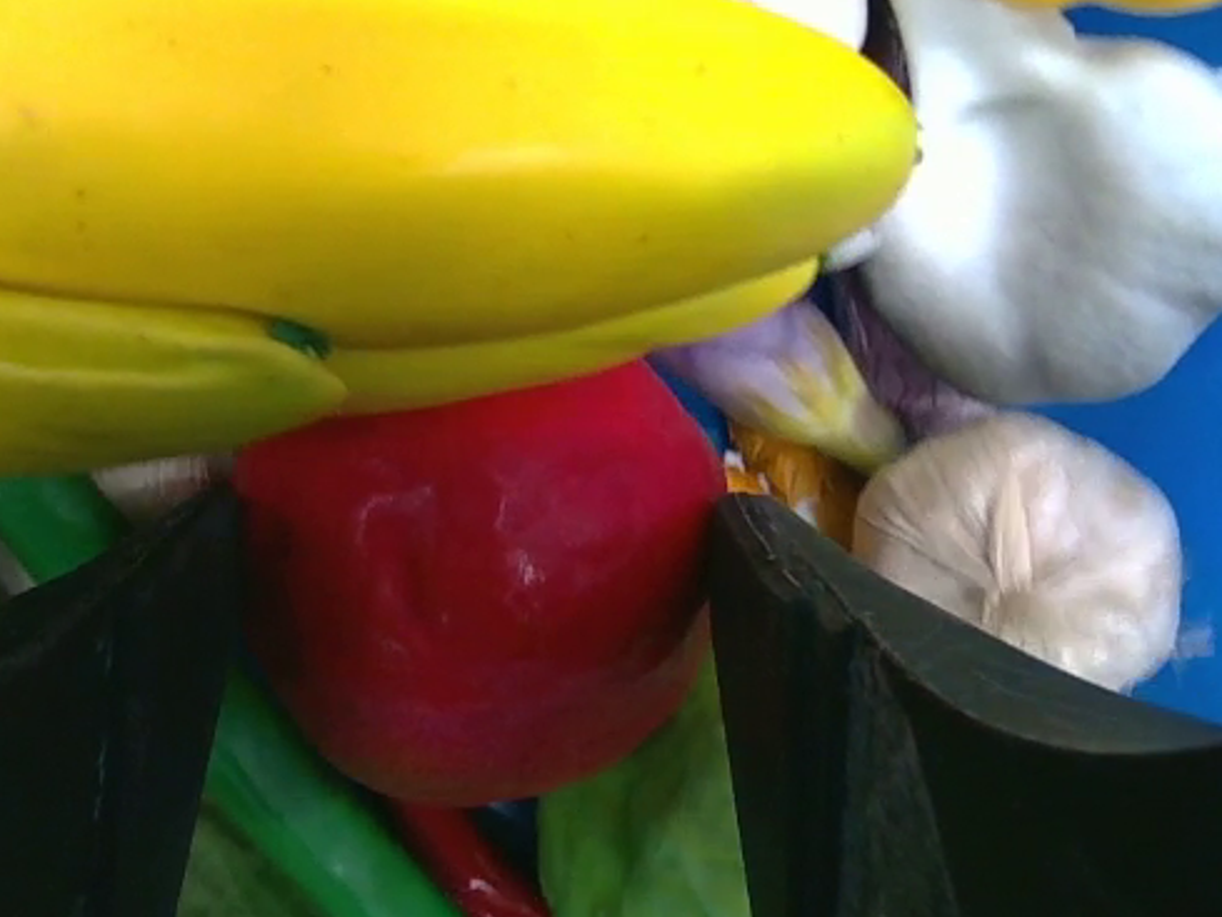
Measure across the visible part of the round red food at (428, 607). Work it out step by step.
Real span ≈ 5.8 cm
Opposite edges: (250, 640), (695, 559)
Span in the image = sqrt((695 - 250)^2 + (640 - 559)^2) = 452 px
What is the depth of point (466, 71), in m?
0.073
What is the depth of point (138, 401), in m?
0.080
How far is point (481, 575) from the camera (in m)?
0.126
